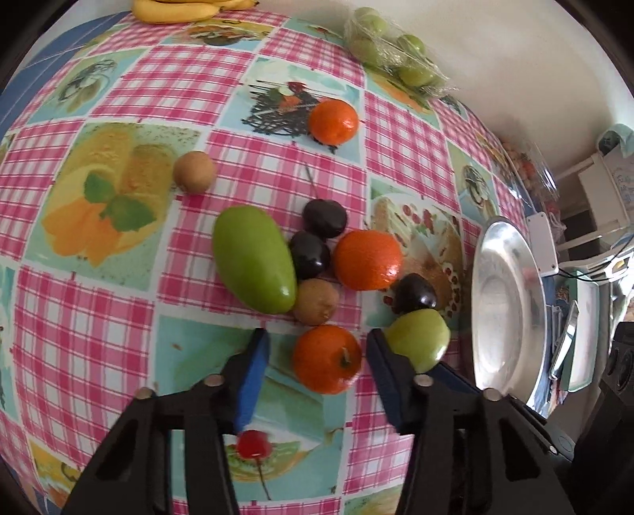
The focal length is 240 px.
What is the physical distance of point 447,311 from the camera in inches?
7.36

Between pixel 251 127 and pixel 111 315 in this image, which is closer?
pixel 111 315

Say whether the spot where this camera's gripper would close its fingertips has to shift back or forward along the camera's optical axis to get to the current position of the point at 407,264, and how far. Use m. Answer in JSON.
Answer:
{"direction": "forward", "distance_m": 0.049}

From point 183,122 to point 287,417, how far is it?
0.209m

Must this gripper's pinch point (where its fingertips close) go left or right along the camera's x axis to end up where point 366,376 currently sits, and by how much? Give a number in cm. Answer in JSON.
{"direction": "right", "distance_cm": 3.3}

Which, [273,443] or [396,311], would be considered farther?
[396,311]

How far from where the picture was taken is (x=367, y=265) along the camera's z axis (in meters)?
0.126

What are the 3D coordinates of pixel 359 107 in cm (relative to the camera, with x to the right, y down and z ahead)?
(4.4, -16.7, 20.3)

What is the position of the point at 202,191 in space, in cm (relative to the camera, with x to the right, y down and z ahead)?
(-6.4, -4.5, 12.1)

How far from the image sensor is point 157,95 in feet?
0.418

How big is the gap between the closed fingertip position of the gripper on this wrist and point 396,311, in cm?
6.7

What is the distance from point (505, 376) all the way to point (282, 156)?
13.25 inches

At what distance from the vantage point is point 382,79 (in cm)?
23.5

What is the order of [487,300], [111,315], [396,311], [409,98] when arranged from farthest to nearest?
[409,98], [487,300], [396,311], [111,315]

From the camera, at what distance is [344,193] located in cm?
17.0

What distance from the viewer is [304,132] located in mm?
170

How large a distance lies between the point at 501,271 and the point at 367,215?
0.687 feet

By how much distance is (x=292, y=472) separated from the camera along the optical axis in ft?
0.368

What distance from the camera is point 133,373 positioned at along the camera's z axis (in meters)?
0.095

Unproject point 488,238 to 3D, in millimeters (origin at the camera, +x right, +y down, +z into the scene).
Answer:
(190, -37, 217)

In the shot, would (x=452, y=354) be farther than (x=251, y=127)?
Yes

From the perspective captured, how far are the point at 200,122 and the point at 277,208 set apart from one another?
9.2cm

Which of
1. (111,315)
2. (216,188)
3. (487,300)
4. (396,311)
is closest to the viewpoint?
(111,315)

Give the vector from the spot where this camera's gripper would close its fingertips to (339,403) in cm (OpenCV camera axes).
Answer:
(1.5, 4.6, 0.5)

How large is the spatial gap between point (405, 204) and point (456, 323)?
11.5cm

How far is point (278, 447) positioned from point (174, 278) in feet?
0.371

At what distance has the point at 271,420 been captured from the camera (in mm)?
118
